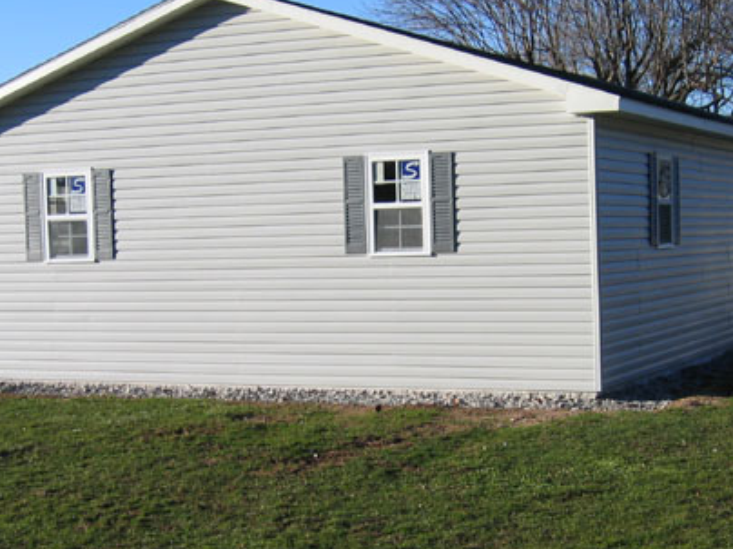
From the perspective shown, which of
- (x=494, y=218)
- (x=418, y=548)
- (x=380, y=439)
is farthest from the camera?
(x=494, y=218)

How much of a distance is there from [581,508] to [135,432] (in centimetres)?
481

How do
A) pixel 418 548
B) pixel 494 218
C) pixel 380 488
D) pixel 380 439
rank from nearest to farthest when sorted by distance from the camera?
pixel 418 548, pixel 380 488, pixel 380 439, pixel 494 218

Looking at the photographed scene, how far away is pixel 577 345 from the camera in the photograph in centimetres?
1246

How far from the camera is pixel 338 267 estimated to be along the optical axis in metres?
13.6

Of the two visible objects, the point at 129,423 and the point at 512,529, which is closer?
the point at 512,529

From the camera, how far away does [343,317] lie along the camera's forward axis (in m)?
13.6

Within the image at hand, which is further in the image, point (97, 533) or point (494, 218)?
point (494, 218)

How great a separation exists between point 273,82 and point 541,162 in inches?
126

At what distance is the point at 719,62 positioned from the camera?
30801 mm

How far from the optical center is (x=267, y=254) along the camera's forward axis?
549 inches

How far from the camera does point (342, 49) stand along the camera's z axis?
1343cm

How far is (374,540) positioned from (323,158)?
668 cm

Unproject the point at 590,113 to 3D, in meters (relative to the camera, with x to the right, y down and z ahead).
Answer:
(2.18, -1.57, 12.18)

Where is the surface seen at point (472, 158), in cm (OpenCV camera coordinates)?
(109, -119, 1283)

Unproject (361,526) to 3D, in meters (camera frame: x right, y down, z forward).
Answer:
(-0.03, 1.61, 7.95)

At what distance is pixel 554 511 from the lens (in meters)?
8.09

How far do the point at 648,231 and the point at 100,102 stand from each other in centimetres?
646

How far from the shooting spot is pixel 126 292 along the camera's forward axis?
14708 millimetres

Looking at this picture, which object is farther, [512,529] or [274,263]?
[274,263]

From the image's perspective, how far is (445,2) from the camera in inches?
1397

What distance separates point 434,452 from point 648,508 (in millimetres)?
2477

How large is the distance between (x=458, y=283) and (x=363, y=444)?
9.54 ft
